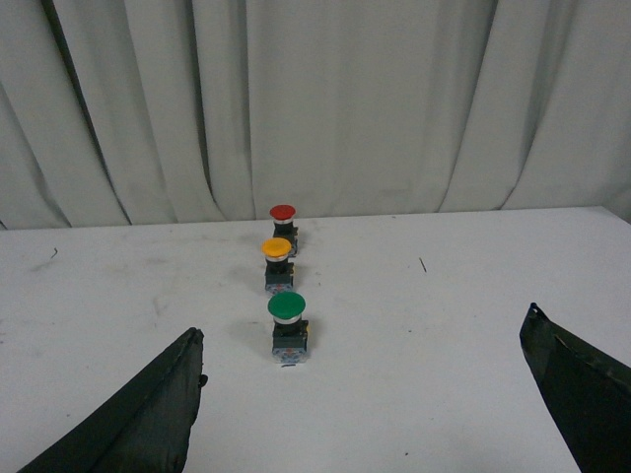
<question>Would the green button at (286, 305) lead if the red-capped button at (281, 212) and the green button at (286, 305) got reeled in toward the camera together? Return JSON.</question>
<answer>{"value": "yes"}</answer>
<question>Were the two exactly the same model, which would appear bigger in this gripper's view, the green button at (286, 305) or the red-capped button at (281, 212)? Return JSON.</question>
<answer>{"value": "the green button"}</answer>
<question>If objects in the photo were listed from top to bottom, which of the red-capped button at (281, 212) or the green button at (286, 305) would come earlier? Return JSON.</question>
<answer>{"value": "the red-capped button"}</answer>
